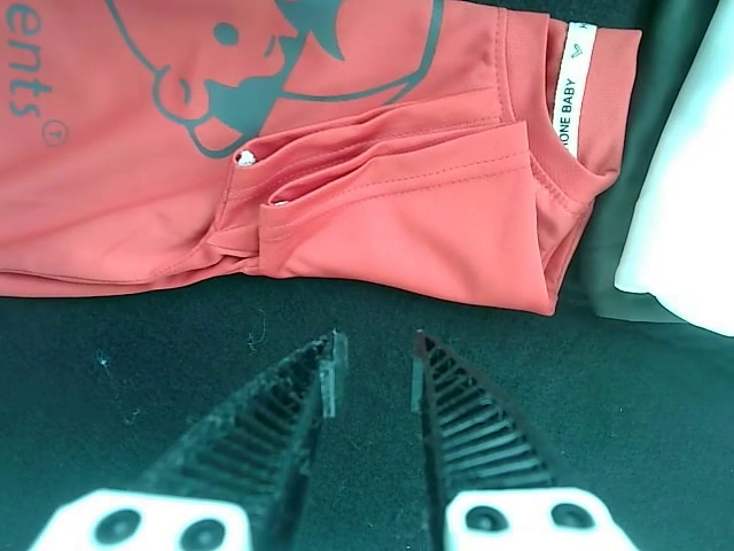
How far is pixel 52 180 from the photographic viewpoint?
233 millimetres

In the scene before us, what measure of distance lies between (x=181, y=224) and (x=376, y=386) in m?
0.121

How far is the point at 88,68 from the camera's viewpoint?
0.224 m

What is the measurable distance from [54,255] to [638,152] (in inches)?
10.24

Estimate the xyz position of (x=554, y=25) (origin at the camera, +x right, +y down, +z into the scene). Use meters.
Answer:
(0.080, -0.100, 0.216)

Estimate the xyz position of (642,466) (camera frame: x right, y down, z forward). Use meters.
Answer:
(0.145, 0.103, 0.270)

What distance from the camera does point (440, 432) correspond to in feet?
0.316

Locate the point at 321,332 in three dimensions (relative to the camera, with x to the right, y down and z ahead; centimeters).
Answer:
(-1.9, 3.2, 25.4)

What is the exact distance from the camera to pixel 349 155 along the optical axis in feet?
0.738

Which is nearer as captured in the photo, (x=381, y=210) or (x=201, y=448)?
(x=201, y=448)

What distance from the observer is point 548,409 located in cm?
26.3

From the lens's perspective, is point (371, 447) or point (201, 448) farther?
point (371, 447)

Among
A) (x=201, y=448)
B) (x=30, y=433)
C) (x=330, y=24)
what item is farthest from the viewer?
(x=30, y=433)

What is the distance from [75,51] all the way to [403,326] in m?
0.189

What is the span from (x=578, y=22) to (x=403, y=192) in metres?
0.104

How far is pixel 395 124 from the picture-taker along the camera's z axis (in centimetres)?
22.1

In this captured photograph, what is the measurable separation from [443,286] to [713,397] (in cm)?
15.4

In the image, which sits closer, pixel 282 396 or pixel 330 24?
pixel 282 396

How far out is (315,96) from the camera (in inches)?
8.78

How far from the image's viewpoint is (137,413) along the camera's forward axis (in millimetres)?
265

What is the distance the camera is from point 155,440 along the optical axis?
268mm

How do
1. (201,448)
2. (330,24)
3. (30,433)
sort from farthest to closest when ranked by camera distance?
(30,433) → (330,24) → (201,448)

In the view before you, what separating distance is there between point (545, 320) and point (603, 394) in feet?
0.163
